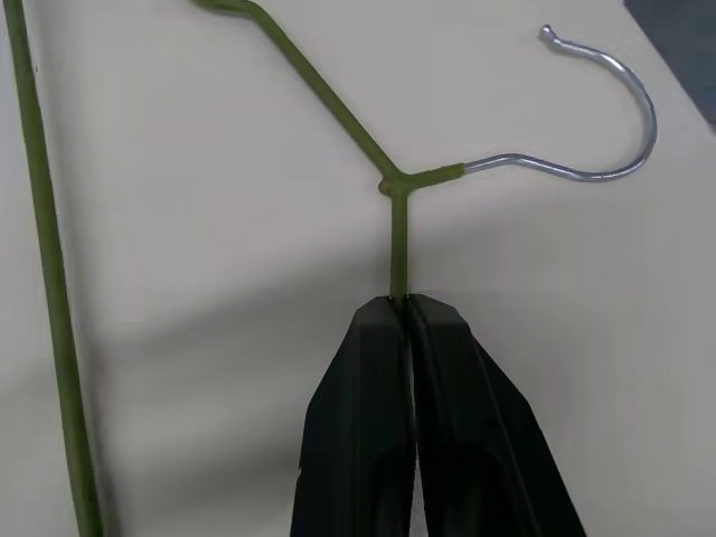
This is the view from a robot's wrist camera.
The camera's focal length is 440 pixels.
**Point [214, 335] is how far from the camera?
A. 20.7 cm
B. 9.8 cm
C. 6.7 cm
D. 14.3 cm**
B. 9.8 cm

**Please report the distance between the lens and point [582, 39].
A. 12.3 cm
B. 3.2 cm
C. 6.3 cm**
A. 12.3 cm

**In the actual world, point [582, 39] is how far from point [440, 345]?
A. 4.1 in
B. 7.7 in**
A. 4.1 in

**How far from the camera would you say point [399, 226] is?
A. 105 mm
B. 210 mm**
A. 105 mm

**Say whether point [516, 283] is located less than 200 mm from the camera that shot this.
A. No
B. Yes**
B. Yes

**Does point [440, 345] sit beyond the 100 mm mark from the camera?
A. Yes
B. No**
B. No

